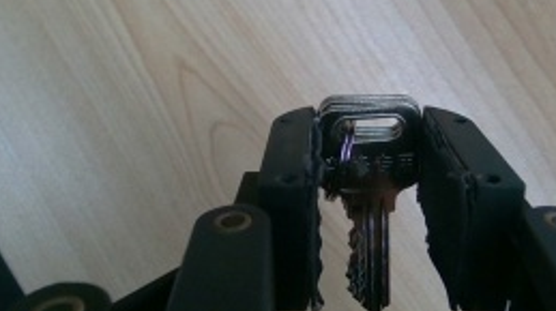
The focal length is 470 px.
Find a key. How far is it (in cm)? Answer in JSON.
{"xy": [370, 125], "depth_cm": 10.1}
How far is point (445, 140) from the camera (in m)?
0.090
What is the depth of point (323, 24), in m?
0.202
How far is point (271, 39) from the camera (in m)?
0.200
